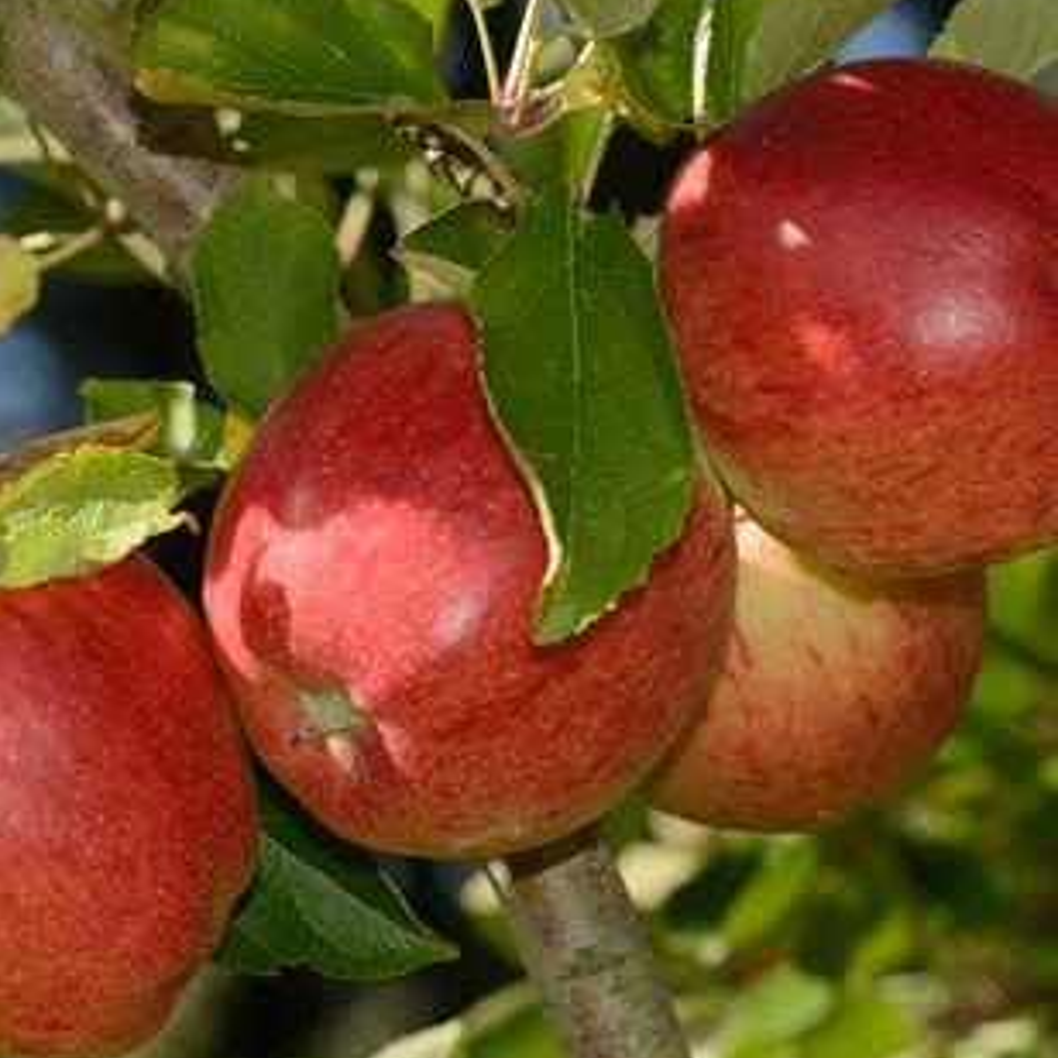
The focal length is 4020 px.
[request] In this image, is the red apple @ column 441, row 613 narrower than 0.099 m?
[reply] yes
